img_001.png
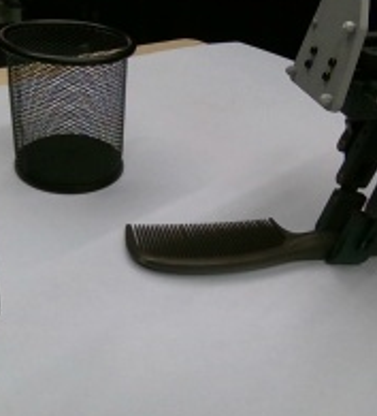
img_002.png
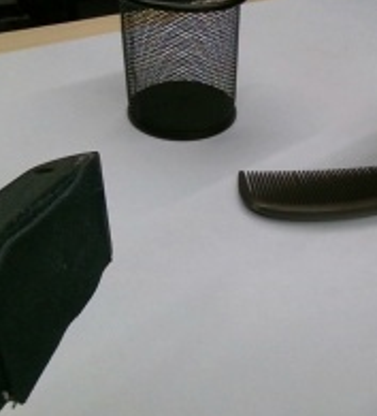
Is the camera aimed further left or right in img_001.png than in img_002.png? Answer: right
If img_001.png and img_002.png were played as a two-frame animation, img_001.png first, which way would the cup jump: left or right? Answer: right
